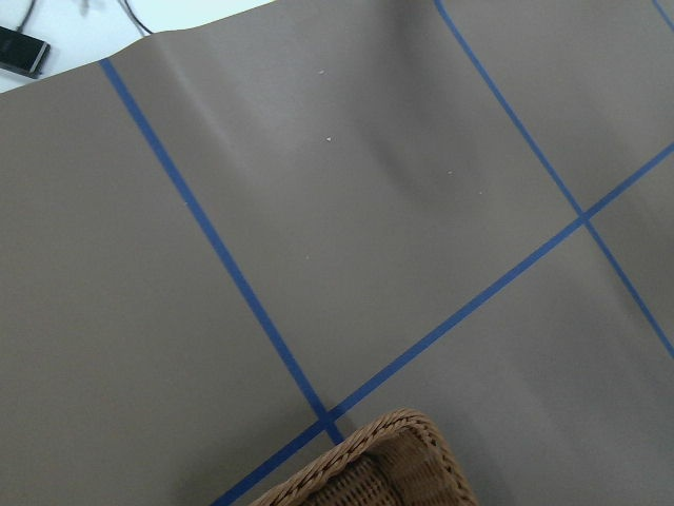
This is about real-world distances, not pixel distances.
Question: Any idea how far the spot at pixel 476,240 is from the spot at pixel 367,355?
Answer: 18.5 cm

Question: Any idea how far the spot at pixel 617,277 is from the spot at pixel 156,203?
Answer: 53.5 cm

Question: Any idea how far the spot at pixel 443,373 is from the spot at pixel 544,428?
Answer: 12.8 cm

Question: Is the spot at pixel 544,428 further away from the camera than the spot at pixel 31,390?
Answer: yes

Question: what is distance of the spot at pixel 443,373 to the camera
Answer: 49.1 cm

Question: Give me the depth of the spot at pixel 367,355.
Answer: 47.1 cm

